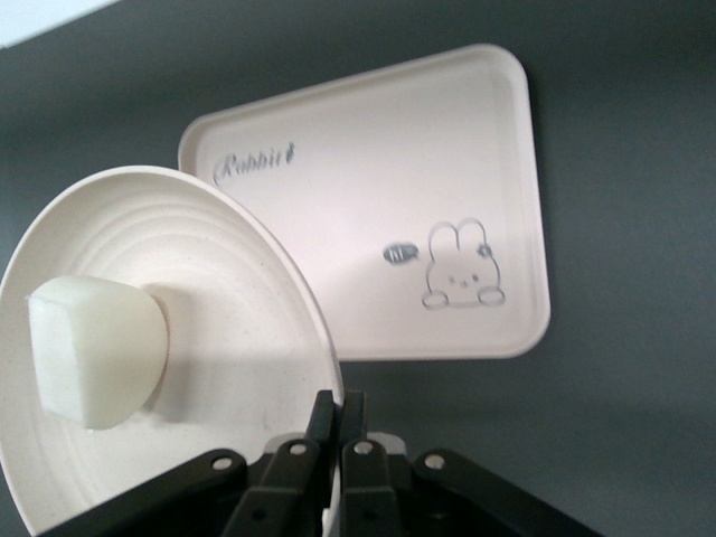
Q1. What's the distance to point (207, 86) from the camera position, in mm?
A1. approx. 401 mm

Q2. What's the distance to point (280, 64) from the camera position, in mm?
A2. approx. 374 mm

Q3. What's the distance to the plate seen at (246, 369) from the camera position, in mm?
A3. approx. 184 mm

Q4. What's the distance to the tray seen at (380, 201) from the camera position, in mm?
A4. approx. 339 mm

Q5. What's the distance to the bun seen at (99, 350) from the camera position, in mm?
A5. approx. 161 mm

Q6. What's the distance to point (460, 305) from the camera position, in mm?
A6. approx. 316 mm

